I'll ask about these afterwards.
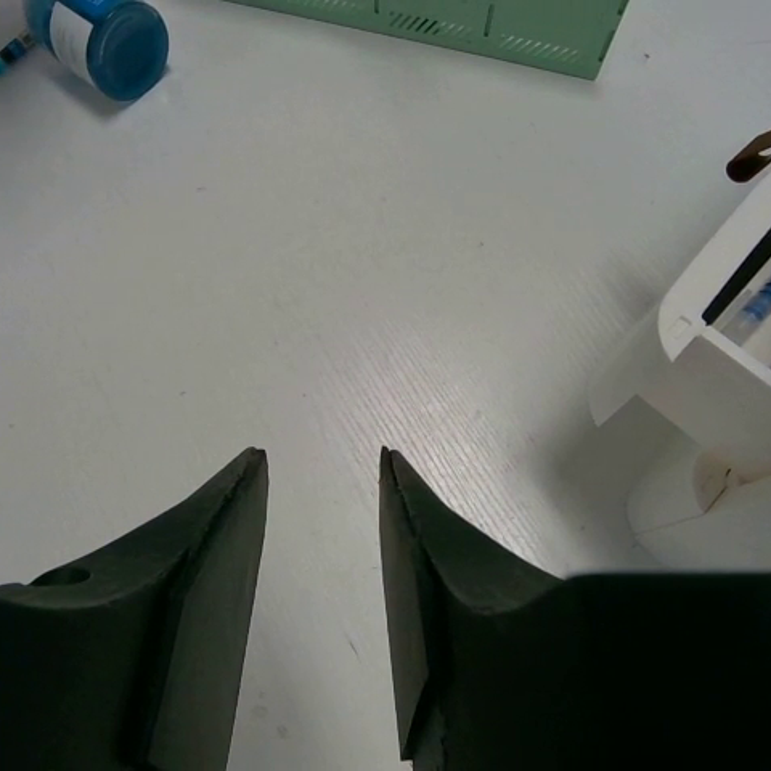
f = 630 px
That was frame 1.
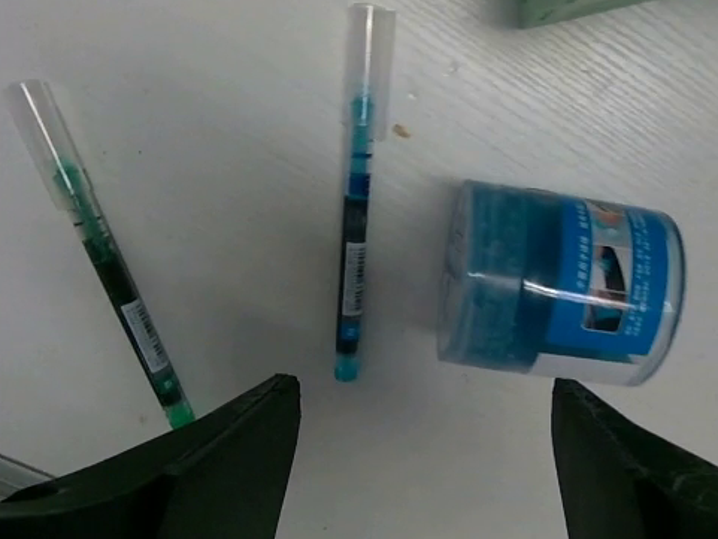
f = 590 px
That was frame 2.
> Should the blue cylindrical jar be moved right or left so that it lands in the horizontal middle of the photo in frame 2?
Left
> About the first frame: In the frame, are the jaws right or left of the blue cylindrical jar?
Right
